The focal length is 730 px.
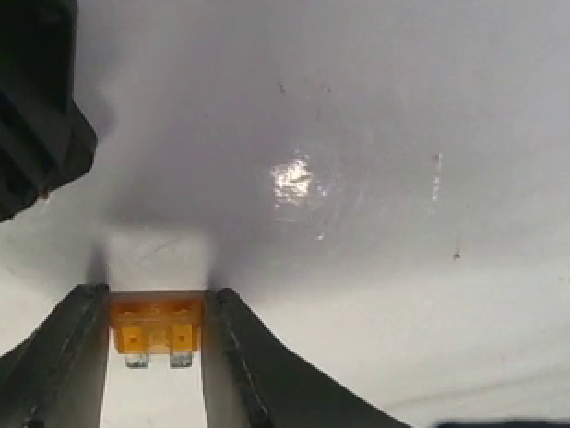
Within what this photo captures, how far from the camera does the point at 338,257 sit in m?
0.149

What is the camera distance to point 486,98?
133mm

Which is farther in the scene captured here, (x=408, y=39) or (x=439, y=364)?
(x=439, y=364)

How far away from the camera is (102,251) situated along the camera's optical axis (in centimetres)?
14.0

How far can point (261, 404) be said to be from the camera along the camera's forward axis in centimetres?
8.5

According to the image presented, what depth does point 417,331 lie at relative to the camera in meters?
0.164

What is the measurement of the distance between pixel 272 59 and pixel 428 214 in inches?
1.80

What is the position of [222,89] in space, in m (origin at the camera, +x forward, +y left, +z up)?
(0.124, 0.011, 0.021)

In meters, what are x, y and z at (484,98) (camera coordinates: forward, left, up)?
(0.133, -0.034, 0.020)

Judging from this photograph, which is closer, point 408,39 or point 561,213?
point 408,39

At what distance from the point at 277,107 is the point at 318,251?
3.4 cm

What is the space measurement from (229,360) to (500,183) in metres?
0.069

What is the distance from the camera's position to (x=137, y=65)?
0.119 metres

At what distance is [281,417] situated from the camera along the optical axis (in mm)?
82

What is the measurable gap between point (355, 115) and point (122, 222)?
4.7 centimetres

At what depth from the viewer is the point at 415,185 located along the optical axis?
14.1 cm

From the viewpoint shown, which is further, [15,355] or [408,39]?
[408,39]

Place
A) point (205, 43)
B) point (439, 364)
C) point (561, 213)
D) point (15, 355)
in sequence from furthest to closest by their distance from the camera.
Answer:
point (439, 364)
point (561, 213)
point (205, 43)
point (15, 355)

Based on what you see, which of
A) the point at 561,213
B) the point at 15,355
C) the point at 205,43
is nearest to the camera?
the point at 15,355

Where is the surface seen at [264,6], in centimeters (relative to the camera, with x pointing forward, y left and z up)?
(11.7, 0.3, 3.3)

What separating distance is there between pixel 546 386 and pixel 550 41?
0.288ft

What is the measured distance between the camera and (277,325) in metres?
0.158
